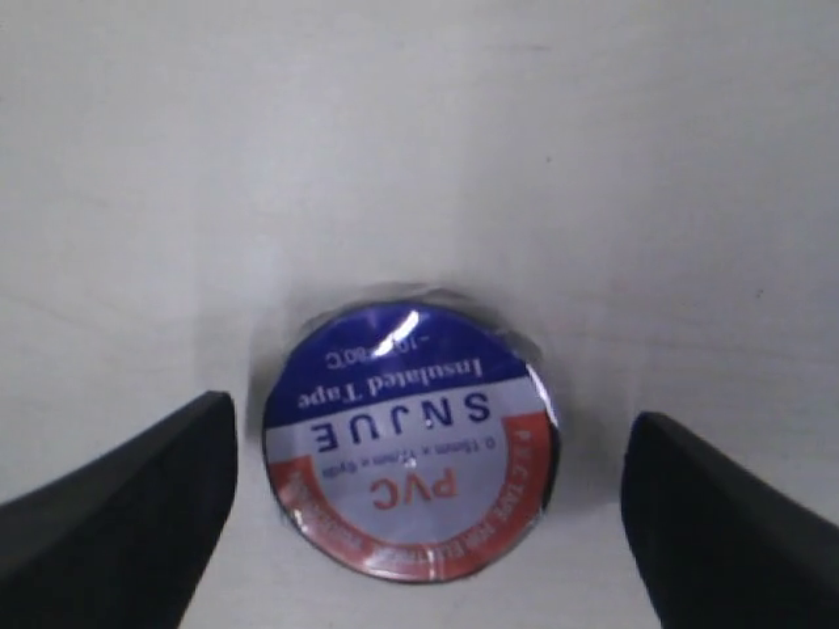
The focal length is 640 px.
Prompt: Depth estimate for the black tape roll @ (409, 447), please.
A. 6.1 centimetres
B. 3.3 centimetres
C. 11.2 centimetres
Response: C

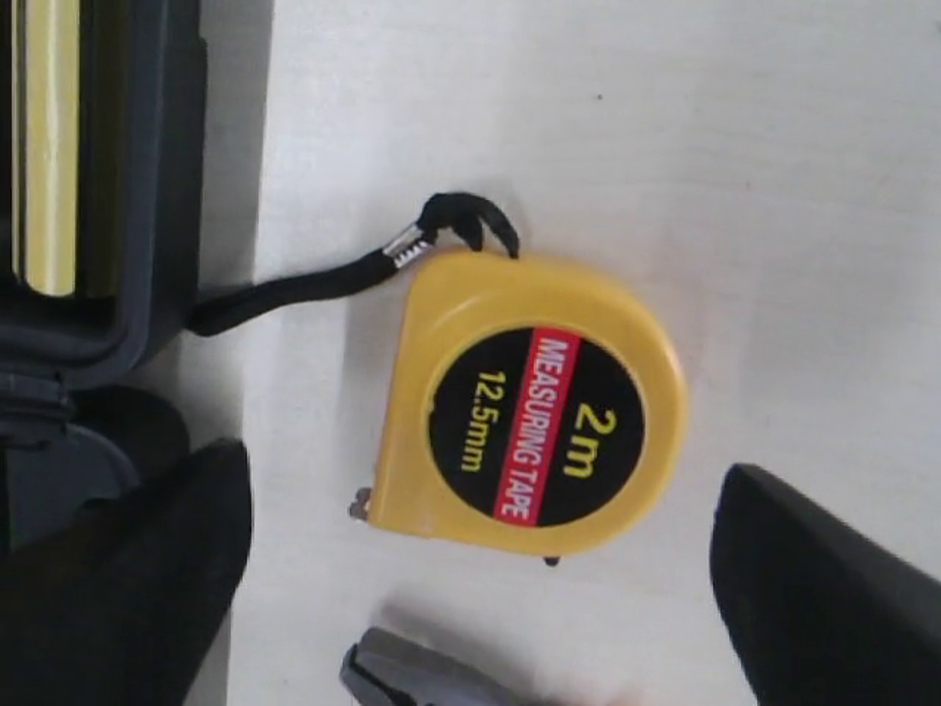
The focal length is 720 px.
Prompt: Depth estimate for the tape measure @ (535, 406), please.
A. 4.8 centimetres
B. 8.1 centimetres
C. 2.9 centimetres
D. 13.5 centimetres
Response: D

